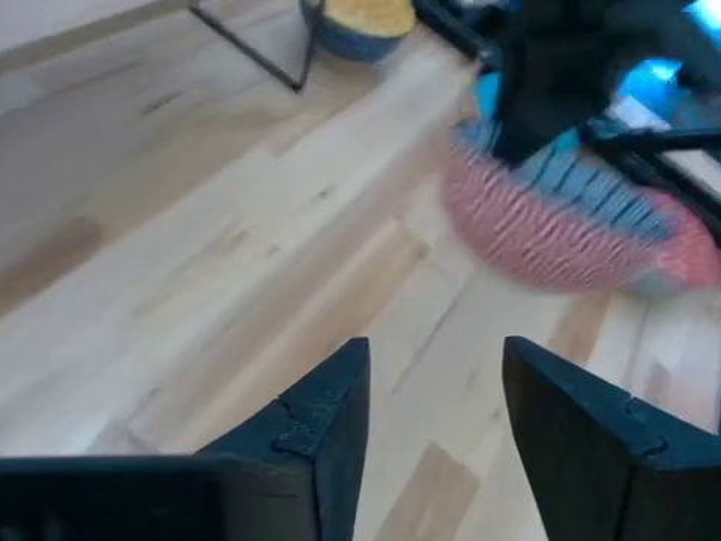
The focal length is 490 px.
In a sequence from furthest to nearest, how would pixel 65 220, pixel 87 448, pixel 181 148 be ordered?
pixel 181 148 → pixel 65 220 → pixel 87 448

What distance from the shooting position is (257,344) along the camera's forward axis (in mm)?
348

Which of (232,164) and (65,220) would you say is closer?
(65,220)

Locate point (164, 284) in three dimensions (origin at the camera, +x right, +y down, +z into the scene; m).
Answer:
(-0.136, 0.010, 0.349)

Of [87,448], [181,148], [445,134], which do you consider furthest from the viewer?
[445,134]

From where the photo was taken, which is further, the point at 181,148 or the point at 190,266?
the point at 181,148

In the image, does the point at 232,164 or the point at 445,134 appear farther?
the point at 445,134

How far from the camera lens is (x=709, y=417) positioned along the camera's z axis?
0.447 meters

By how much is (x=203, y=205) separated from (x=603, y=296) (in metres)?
0.392

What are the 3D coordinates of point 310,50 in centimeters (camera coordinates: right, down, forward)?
(-4.7, -20.8, 46.4)

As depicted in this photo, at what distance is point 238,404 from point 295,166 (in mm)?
219

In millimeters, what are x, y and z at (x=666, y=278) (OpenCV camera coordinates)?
(294, 8, 447)

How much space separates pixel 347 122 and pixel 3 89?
11.08 inches

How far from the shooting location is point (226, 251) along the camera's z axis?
37.8 centimetres

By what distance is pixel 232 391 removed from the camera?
12.85 inches

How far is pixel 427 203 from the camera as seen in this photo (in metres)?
0.471

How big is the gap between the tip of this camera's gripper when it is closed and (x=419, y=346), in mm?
284

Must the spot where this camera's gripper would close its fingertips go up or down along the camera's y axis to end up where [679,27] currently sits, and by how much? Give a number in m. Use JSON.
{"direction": "up", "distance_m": 0.120}

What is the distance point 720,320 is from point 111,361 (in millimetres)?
606

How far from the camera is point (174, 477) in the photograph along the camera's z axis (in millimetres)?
36

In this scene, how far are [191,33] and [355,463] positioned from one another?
511mm

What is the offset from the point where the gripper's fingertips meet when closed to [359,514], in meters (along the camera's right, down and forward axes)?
(-0.018, 0.137, 0.202)

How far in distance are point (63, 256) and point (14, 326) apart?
5.5 centimetres

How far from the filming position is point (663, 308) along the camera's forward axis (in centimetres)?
50.4

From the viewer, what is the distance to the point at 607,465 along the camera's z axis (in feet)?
0.205

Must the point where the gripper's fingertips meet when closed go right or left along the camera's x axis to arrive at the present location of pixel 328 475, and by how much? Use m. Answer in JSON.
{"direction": "left", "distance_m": 0.022}

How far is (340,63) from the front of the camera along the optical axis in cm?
54.0
